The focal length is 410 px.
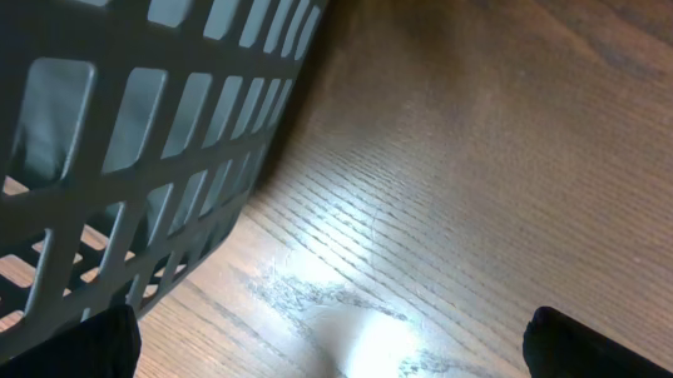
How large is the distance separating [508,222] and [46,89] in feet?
1.02

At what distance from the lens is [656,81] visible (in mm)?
206

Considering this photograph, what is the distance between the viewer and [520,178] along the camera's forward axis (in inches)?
9.07

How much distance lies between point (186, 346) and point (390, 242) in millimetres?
184

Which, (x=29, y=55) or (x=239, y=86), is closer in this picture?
(x=29, y=55)

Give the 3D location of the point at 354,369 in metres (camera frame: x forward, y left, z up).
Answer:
(0.281, -0.012, -0.125)

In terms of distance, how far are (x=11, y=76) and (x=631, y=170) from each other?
0.845ft

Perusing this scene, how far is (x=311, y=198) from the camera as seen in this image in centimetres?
26.4

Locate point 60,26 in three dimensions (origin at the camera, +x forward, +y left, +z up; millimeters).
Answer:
(67, 47, 27)

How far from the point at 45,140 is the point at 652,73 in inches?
14.56

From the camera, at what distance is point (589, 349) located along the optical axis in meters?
0.07

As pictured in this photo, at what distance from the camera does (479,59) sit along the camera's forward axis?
0.22 m

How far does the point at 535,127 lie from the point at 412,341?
15.1 centimetres

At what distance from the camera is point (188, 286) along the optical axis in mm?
302

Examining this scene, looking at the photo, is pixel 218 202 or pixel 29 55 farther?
pixel 218 202

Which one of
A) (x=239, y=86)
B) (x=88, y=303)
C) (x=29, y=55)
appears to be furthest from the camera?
(x=239, y=86)

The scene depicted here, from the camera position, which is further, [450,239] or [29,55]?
[450,239]

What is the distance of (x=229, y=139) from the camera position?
0.517 feet

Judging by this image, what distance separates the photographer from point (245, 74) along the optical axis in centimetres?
14.0

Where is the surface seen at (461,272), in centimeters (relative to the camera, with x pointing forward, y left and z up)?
(24.9, -7.6, -5.1)

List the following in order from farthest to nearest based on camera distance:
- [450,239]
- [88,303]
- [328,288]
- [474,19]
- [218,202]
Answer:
[328,288] → [450,239] → [474,19] → [218,202] → [88,303]

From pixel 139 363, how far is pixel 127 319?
28.2cm

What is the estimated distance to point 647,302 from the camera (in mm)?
226
